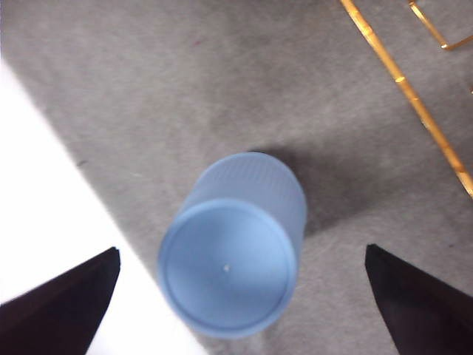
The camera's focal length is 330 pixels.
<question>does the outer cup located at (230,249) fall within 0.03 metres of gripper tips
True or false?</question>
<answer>true</answer>
